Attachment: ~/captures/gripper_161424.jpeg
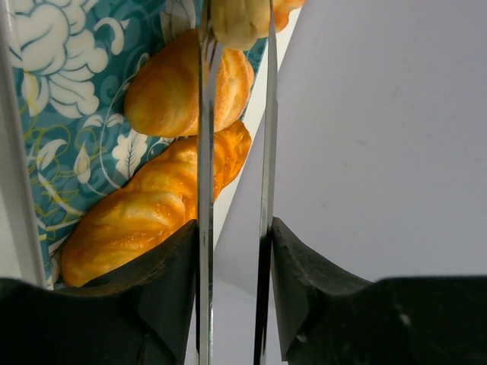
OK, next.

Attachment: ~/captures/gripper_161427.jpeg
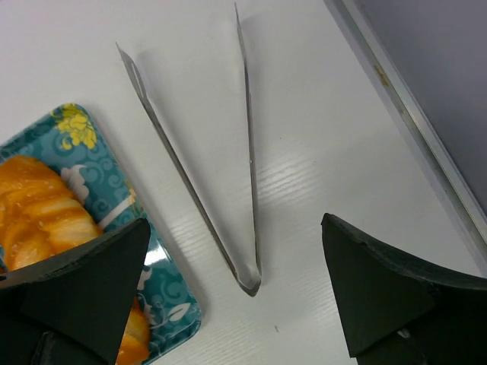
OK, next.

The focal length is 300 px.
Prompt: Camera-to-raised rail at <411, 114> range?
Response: 304 millimetres from the camera.

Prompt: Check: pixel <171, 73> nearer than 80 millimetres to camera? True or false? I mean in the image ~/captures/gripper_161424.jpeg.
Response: False

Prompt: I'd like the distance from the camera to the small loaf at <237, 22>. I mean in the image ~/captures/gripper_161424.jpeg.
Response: 152 millimetres or so.

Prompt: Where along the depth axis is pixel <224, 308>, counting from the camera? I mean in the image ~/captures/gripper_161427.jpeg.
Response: That's 291 millimetres.

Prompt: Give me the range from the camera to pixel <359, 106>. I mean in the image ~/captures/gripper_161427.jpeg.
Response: Close to 298 millimetres.

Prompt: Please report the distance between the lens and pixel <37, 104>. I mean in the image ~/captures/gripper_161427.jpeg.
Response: That's 323 millimetres.

